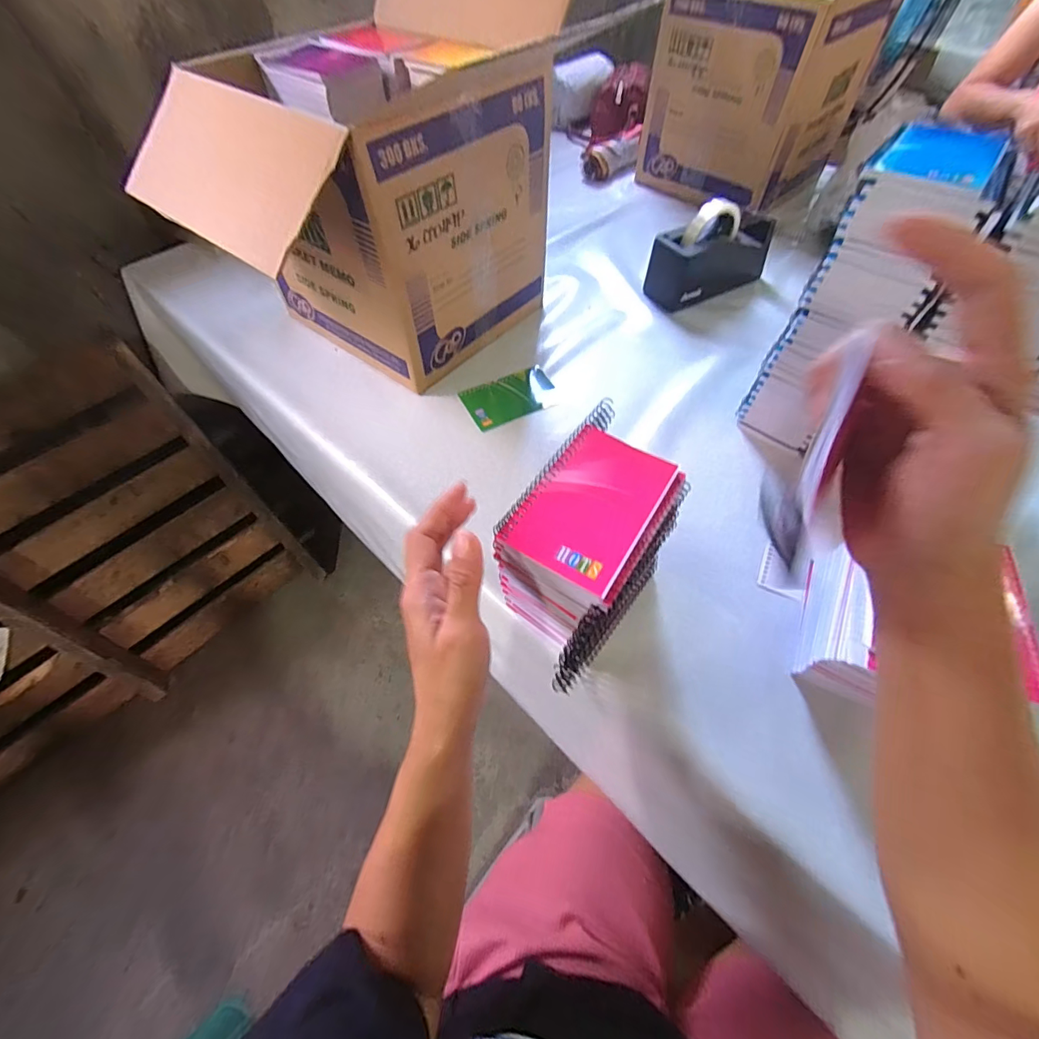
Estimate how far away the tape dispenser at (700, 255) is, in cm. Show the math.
Endpoints: (645, 276), (775, 224)
Physical size ≈ 22.2 cm
Apparent size = √((775 − 645)² + (276 − 224)²) = 140 px
Focal length ≈ 450 px
Distance = focal length × physical size ÷ apparent size = 450 × 22.2 ÷ 140 = 71.4 cm
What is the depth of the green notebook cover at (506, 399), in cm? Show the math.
Endpoints: (468, 413), (552, 382)
Physical size ≈ 12.4 cm
Apparent size = √((552 − 468)² + (413 − 382)²) = 90 px
Distance = focal length × physical size ÷ apparent size = 450 × 12.4 ÷ 90 = 62.0 cm
